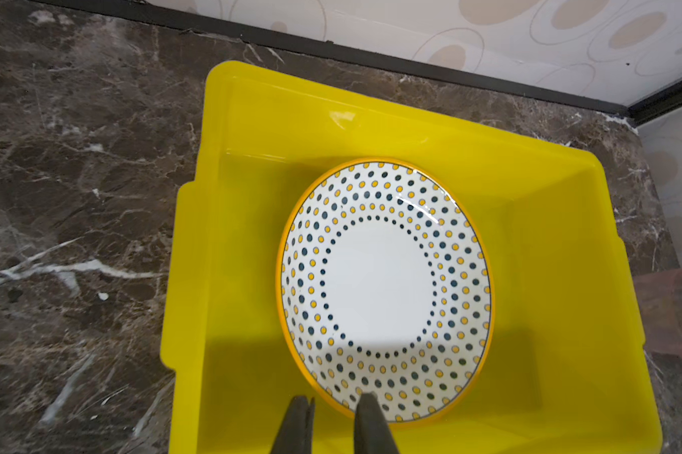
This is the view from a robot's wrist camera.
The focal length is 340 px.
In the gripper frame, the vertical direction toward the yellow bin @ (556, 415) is down.
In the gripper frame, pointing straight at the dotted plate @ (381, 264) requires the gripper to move down.
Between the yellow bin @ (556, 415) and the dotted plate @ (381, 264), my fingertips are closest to the dotted plate.
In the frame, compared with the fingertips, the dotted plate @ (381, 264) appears higher.
